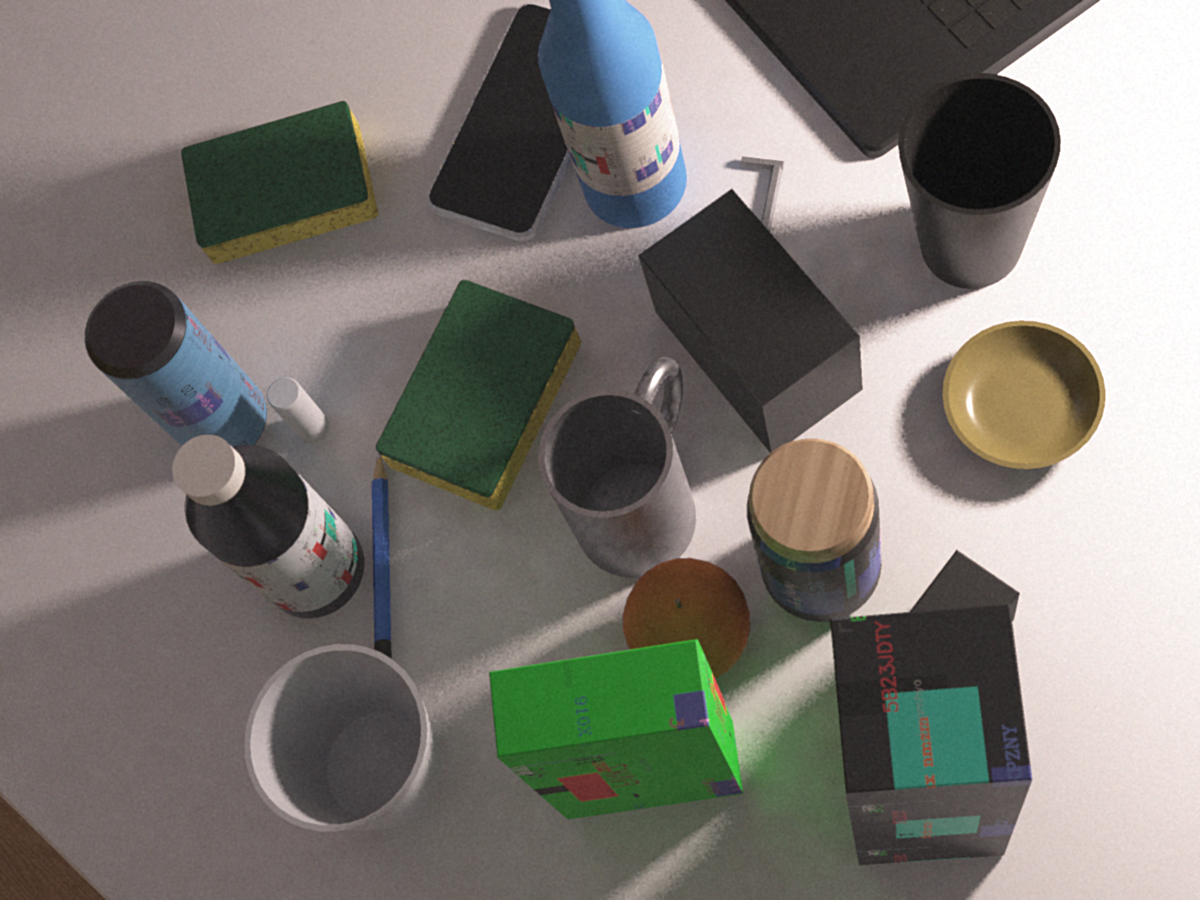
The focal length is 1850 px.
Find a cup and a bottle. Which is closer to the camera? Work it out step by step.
Cup: at (977, 167), depth ≈ 98.6 cm
Bottle: at (268, 526), depth ≈ 87.9 cm
Compare the depths: 87.9 < 98.6
Closer to the camera: bottle
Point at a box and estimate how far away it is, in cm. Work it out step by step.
Position in the image: (753, 321)
Edge pixels: (678, 226), (829, 412)
Apparent size = √((829 − 678)² + (412 − 226)²) = 240 px
Actual size ≈ 12.6 cm
Distance from the camera = focal length × actual size / apparent size = 1850 × 12.6 / 240 = 97.1 cm
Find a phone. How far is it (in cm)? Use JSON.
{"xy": [506, 142], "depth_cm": 106.6}
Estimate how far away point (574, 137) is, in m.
0.960
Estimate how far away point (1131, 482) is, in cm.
95.1
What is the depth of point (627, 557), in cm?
93.9
